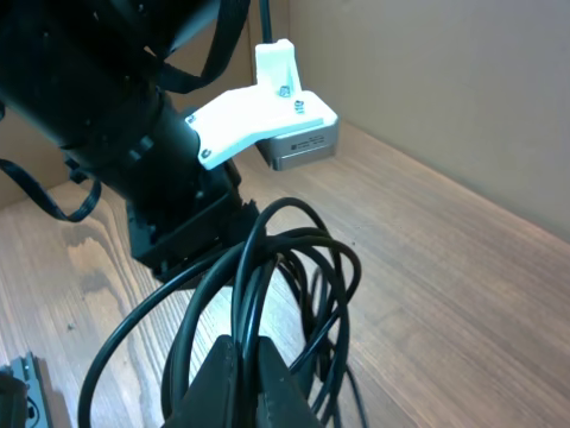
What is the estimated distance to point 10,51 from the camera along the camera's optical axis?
13.3 cm

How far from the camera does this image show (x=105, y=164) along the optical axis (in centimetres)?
17.3

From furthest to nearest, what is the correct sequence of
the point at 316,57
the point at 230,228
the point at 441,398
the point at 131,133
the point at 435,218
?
the point at 316,57
the point at 435,218
the point at 441,398
the point at 230,228
the point at 131,133

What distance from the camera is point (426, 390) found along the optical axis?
464 millimetres

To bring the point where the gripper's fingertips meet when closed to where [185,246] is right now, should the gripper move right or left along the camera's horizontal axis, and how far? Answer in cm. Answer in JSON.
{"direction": "left", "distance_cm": 4.2}

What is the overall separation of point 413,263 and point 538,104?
28.4 cm

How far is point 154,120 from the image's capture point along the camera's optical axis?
6.94 inches

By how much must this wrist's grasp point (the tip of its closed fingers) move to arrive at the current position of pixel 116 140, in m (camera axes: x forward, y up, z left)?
(0.074, 0.068, 0.067)

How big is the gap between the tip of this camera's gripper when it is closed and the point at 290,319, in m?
0.46

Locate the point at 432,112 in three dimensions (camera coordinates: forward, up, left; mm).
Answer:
(723, 184, -265)

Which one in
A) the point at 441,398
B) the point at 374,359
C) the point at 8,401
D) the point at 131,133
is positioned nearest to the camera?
the point at 131,133

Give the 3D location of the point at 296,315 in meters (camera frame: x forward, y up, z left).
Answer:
(0.539, -0.141, -0.014)

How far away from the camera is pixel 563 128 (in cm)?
57.1

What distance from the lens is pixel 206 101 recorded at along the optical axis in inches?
34.82

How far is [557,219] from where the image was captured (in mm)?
635

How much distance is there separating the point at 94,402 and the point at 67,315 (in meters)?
0.15

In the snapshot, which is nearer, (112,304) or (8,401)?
(8,401)

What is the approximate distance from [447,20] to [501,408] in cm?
54.6

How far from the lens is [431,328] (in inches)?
20.56

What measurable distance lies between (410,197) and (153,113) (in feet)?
2.00

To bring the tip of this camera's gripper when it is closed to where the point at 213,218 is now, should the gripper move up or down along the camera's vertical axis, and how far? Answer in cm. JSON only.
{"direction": "up", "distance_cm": 3.3}

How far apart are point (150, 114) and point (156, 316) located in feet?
1.42

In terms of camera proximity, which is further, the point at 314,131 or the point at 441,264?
the point at 441,264

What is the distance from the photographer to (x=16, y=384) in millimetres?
337

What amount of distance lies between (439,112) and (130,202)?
0.65 metres

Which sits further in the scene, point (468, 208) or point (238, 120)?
point (468, 208)

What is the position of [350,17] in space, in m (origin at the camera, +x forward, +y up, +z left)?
(0.769, 0.387, -0.128)
